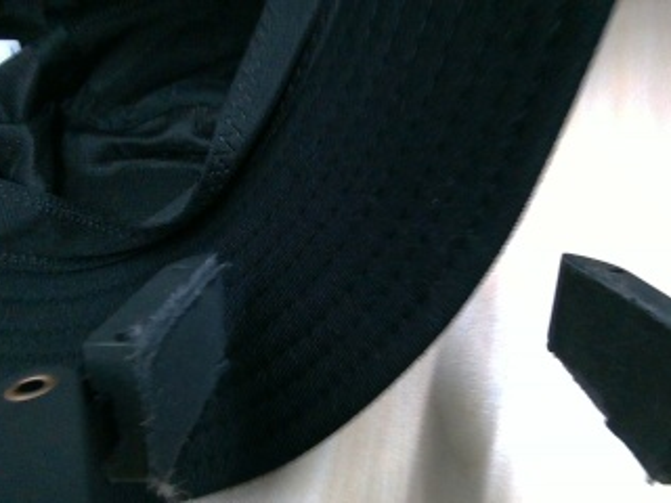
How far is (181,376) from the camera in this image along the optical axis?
0.257 ft

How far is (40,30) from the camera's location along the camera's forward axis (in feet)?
0.607

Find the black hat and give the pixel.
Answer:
[344, 158]

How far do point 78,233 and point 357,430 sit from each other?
0.384 feet

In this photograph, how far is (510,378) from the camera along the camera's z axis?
134mm

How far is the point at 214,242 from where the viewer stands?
0.483 ft

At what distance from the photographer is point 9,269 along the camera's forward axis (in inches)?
6.28

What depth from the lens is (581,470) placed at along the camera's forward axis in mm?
121

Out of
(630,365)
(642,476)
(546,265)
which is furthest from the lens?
(546,265)

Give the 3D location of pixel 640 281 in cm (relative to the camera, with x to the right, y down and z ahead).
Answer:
(5.4, 0.5, 7.9)

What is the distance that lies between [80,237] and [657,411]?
0.170 metres

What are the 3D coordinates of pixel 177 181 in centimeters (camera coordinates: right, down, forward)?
(-5.9, -2.6, 17.1)

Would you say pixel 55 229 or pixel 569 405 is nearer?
pixel 569 405

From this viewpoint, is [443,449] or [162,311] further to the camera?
[443,449]

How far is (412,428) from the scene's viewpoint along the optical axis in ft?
0.426

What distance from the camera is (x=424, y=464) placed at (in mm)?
125

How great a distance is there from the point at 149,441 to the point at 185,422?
0.012 meters

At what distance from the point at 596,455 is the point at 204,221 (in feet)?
0.458
